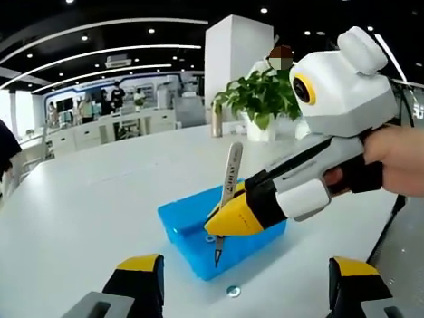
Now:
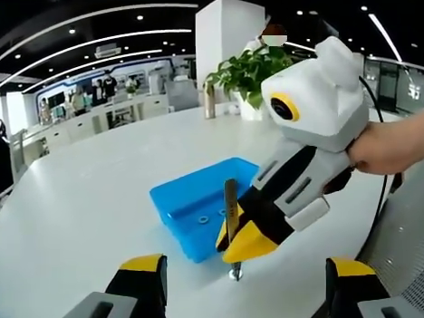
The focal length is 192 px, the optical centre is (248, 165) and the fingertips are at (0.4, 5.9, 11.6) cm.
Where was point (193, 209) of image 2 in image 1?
[200, 228]
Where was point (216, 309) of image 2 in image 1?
out of view
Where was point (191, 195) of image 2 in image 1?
[198, 214]
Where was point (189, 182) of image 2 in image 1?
[196, 201]
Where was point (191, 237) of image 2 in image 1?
[199, 256]
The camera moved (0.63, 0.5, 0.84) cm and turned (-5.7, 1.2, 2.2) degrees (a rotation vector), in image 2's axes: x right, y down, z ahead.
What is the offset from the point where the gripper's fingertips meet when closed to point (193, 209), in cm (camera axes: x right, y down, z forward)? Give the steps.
In image 1: (200, 228)
Lens distortion: small
With the camera's turn undone = (200, 228) rotated by (5.7, -1.2, -2.2) degrees = (199, 210)
Parallax in x = 199 − 193 = 6 px, too small to triangulate
Estimated depth ≈ 28.8 cm
Right of the camera ≈ -8.7 cm
Down from the camera ≈ 6.9 cm
From the fingertips = (right, down, depth) − fingertips = (-8.7, 6.9, 28.8) − (0.4, 5.9, 11.6) = (-9.1, 1.0, 17.2) cm
Between the fingers? no
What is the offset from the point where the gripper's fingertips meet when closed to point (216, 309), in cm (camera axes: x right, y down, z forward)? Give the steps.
In image 1: out of view, so can't triangulate
Estimated depth ≈ 15.3 cm
Right of the camera ≈ -3.2 cm
Down from the camera ≈ 14.6 cm
From the fingertips = (right, down, depth) − fingertips = (-3.2, 14.6, 15.3) − (0.4, 5.9, 11.6) = (-3.6, 8.7, 3.7) cm
Between the fingers? no
